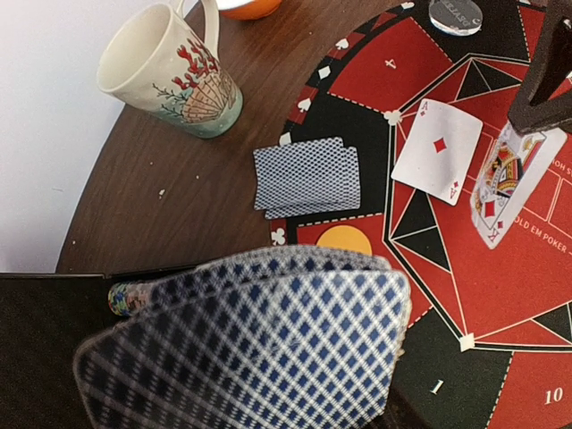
1. distance from camera to the spot at (526, 248)? A rough figure will do.
20 cm
2. Need to know if the spot at (36, 172) is further from the camera than the spot at (363, 162).
yes
3. Depth reading at the spot at (542, 277)? A rough figure will do.
19 cm
4. What's the distance between the spot at (363, 162) and the spot at (542, 277)? A rough figure will do.
19 cm
5. am i right that the spot at (164, 231) is further from camera than the spot at (460, 298)
yes
6. Estimate, in the real 3D scene, the distance from the spot at (526, 248) to the spot at (460, 298). A rough figure will do.
7 cm
7. Judge whether the spot at (519, 72) lies more than 41 cm away from the camera.
no
